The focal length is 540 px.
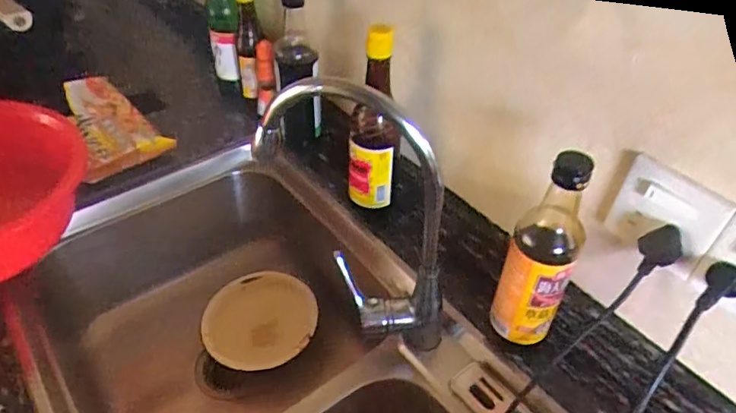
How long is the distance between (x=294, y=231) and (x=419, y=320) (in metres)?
0.338

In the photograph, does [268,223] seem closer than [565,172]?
No

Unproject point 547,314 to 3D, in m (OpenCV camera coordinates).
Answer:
(0.181, 0.109, 0.543)

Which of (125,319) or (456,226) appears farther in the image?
(125,319)

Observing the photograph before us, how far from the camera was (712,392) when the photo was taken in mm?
484

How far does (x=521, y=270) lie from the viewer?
1.675 ft

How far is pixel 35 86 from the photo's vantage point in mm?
846

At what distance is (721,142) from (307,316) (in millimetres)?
572

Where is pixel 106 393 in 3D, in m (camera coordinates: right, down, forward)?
(-0.355, 0.255, 0.732)

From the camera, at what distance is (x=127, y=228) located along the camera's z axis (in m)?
0.786

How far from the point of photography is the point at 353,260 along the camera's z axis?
75.5 cm

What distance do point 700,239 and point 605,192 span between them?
0.296 feet

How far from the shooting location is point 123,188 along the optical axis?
2.494ft

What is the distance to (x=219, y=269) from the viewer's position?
89.3 cm

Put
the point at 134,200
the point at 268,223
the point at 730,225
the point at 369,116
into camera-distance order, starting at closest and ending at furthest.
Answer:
1. the point at 730,225
2. the point at 369,116
3. the point at 134,200
4. the point at 268,223

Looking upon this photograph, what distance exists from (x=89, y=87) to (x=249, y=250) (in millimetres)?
342

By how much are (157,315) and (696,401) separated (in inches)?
28.84

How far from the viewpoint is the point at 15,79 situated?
858 mm

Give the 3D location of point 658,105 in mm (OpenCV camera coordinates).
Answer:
(241, -84, 447)

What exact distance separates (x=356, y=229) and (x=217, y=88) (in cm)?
48.4

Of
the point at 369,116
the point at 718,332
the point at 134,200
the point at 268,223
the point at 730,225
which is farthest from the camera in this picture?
the point at 268,223

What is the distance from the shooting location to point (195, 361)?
0.804m

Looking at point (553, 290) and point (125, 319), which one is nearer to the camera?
point (553, 290)
